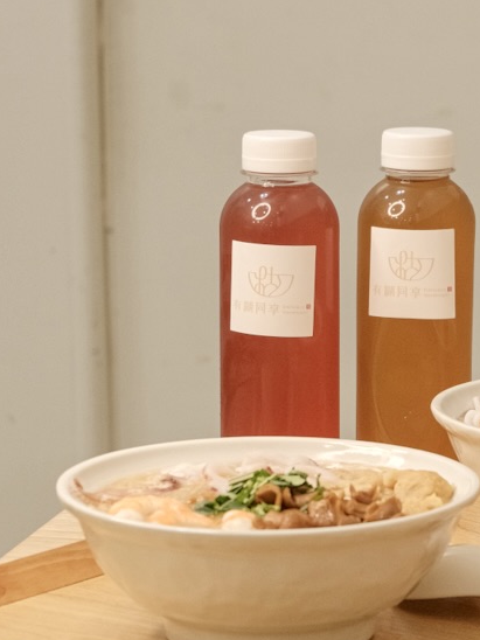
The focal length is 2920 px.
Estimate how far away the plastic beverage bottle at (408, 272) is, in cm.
163.5
